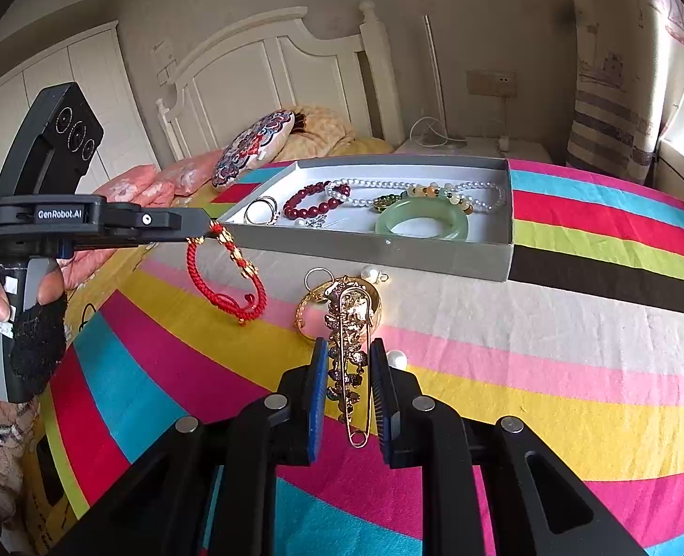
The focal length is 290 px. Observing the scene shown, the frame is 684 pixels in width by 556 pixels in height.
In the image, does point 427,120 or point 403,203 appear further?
point 427,120

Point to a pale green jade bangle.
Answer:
(422, 218)

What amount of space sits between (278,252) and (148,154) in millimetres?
2316

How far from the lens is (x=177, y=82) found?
1.200 meters

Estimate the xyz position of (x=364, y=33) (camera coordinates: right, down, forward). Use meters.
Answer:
(0.073, -0.846, 0.730)

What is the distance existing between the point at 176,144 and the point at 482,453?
213.9 centimetres

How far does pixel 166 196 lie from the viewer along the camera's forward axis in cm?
112.0

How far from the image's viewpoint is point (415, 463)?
0.212ft

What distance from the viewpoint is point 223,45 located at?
3.128 feet

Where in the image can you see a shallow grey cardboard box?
(392, 256)

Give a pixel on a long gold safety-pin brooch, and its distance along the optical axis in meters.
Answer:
(350, 356), 0.119 meters

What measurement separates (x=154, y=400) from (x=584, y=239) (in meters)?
0.386

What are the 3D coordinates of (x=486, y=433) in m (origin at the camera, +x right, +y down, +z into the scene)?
(0.042, 0.045, 0.068)

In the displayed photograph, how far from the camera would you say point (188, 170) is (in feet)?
3.983

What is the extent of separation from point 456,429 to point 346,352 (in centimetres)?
6.1

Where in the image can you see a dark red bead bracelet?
(310, 201)

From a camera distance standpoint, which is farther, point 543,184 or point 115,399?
point 543,184

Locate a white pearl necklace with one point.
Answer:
(392, 185)

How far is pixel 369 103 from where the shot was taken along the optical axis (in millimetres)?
951

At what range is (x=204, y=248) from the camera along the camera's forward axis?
331mm

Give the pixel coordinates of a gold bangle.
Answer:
(378, 305)

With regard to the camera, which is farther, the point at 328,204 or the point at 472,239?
the point at 328,204

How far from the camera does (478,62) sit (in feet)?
2.251
